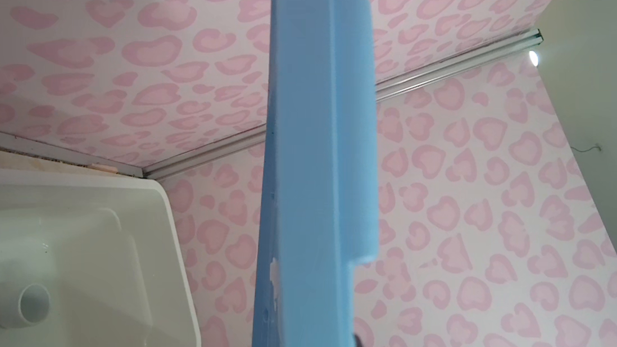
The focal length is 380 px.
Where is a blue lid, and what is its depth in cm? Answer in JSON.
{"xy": [321, 178], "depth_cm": 6.5}
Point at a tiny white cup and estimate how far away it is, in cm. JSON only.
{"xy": [25, 302], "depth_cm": 44.5}
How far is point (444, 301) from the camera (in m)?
0.809
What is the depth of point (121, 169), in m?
0.780
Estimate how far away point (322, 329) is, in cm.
6.4
